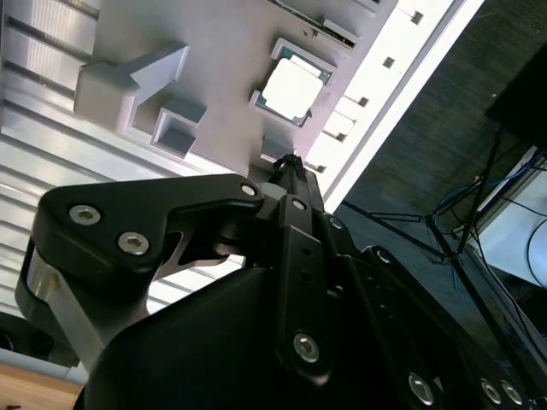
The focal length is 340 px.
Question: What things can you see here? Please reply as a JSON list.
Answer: ["black gripper", "silver screws", "white square piece", "grey fixture", "ribbed metallic surface", "cables", "dark floor"]

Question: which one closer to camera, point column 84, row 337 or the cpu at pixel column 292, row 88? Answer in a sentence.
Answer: Pretty sure it's point column 84, row 337.

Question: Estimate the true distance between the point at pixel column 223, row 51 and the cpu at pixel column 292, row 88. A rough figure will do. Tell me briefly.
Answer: Approximately 0.07 m.

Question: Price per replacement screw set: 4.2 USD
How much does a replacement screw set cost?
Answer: 4.2 USD

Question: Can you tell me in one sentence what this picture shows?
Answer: A black robotic gripper reaches over a grey fixture holding a bright white square piece, with a ribbed metallic surface on one side and a dark floor with cables on the other.

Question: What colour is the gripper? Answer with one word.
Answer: Black

